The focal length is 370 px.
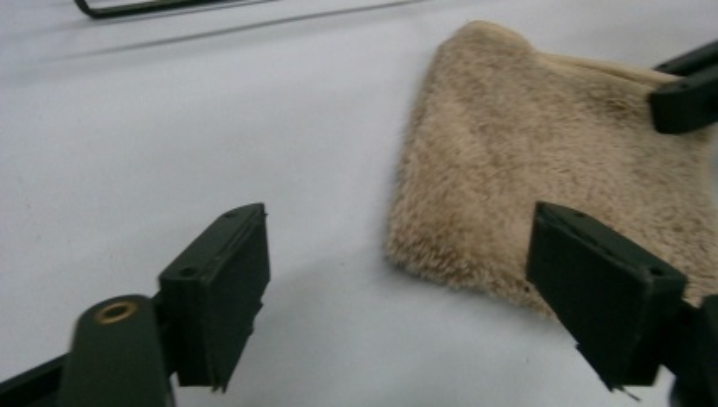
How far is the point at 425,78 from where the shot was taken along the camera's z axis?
19.0 cm

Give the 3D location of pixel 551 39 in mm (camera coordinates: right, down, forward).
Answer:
(123, -105, 234)

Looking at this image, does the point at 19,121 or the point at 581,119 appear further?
the point at 581,119

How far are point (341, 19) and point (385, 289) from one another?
156 millimetres

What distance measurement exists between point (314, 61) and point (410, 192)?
3.55 inches

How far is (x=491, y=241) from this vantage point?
0.13m

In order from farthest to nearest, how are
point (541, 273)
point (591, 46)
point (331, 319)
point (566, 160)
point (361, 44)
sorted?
point (591, 46) > point (361, 44) > point (566, 160) > point (331, 319) > point (541, 273)

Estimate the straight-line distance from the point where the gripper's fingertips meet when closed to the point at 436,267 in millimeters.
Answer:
33

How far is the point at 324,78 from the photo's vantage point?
18.1 cm

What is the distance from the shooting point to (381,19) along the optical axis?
0.21 meters

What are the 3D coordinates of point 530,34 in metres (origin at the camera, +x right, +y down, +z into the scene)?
(0.109, -0.107, 0.232)

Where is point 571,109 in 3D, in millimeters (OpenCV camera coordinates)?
(99, -44, 170)

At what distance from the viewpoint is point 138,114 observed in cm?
15.2

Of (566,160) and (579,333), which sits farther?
(566,160)

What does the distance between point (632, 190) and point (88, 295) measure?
0.21 meters

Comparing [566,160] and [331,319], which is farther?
[566,160]

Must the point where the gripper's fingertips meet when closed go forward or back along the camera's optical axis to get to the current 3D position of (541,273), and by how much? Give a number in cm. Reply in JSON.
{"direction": "back", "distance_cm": 2.3}

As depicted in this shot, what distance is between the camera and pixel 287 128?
0.16 meters

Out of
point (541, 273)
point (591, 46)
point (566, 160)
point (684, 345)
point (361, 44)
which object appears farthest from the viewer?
point (591, 46)

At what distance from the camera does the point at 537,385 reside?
124mm

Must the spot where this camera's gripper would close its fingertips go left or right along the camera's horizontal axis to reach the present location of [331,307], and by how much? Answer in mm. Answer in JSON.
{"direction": "left", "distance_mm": 19}

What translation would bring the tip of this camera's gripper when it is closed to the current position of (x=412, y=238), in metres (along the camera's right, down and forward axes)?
(0.010, 0.005, 0.024)

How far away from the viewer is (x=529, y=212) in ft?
0.46

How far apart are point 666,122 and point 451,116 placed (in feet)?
0.31

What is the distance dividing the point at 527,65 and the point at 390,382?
0.15 m

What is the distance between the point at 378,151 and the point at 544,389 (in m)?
0.11

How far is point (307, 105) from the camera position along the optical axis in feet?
0.56
